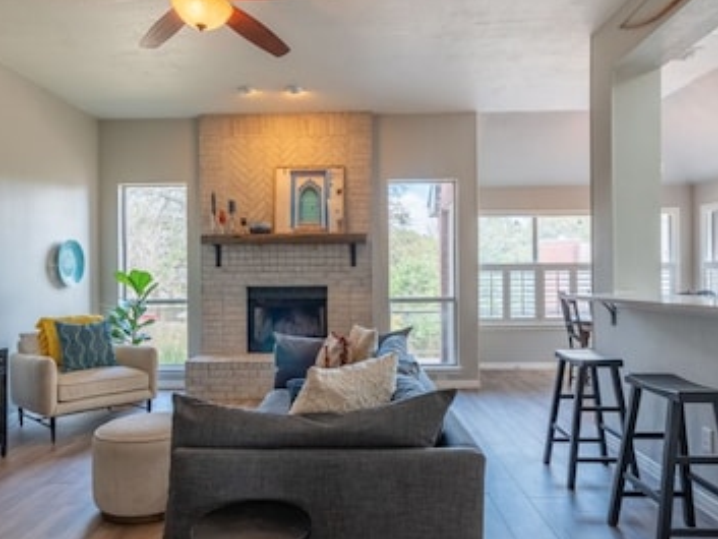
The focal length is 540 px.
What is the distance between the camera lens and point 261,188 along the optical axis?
5.73m

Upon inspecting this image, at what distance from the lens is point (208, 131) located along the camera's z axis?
574 centimetres

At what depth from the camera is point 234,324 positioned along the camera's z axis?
18.8 ft

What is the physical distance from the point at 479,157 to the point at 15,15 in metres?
4.73

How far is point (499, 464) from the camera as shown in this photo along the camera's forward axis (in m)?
3.58

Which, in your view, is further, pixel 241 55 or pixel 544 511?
pixel 241 55

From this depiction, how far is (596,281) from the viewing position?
12.9 ft

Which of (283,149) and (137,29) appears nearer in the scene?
(137,29)

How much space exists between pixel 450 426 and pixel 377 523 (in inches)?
19.7

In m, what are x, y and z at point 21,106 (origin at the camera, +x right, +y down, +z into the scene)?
(-2.91, -1.39, 4.48)

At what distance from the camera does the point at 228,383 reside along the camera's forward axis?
5.30 m

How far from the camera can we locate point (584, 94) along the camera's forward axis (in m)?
5.39

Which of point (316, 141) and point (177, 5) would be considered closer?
point (177, 5)

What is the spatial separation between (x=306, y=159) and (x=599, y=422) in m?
3.72

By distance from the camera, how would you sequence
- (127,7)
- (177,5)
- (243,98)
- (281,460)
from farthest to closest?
(243,98), (127,7), (177,5), (281,460)

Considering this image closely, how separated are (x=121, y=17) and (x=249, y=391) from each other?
344 centimetres

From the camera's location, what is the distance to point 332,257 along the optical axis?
19.0 feet

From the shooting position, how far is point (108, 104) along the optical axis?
5.31 metres

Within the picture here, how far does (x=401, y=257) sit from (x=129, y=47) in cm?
336

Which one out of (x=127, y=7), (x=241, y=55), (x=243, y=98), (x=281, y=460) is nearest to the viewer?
(x=281, y=460)

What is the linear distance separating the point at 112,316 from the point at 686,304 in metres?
4.84

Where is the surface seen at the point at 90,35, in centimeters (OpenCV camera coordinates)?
(-190, -164, 373)

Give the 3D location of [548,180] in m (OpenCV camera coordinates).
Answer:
(2.32, -1.10, 7.09)
